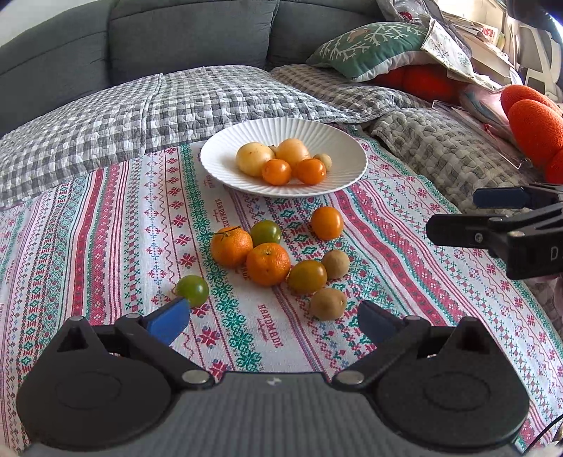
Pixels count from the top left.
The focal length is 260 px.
I'm trying to tell which is farther from the camera, the spot at pixel 284,257 or the orange tomato seen at 327,223.
Answer: the orange tomato seen at 327,223
What's the depth to the spot at pixel 444,81? Roughly is fine. Don't use digits.
Answer: forty-six centimetres
The white ribbed plate seen at 218,165 — depth? Roughly is fine. Don't use digits.
Answer: thirty-one centimetres
hey which is further back, the patterned cloth seen at 106,228 or the spot at pixel 406,157
Answer: the spot at pixel 406,157
Using depth, how far is the orange tomato seen at 327,223 from the patterned cloth seen at 106,228? Roughly is fine. Don't use digits.
Answer: twenty-five centimetres
Is the spot at pixel 225,83 set back farther from the camera than the spot at pixel 486,322? Answer yes or no.
Answer: yes
How far into the scene is the spot at pixel 448,166, counting from the camera? Roughly is fine. Don't use digits.
Answer: thirty-three centimetres
